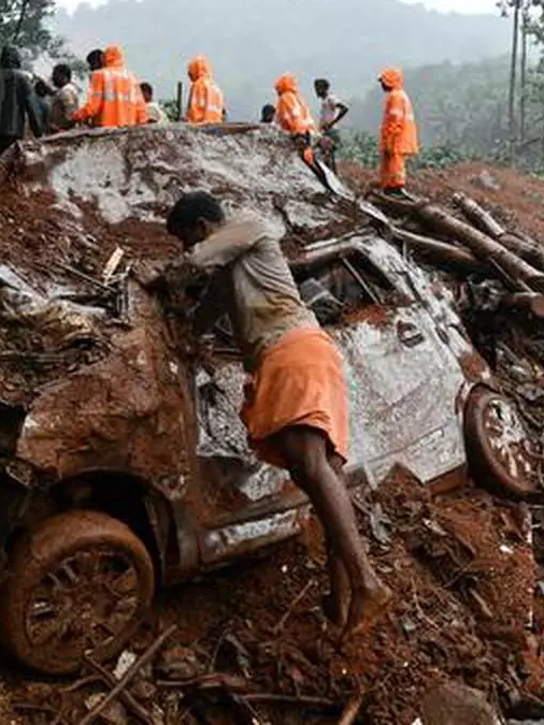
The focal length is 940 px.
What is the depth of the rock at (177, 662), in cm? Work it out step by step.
Endpoints: (155, 666), (204, 666)
Actual size: about 20.8 cm
Size in the image = 204 - 155 = 49 px
Depth = focal length * actual size / size in the image = 940 * 20.8 / 49 = 399.0 cm
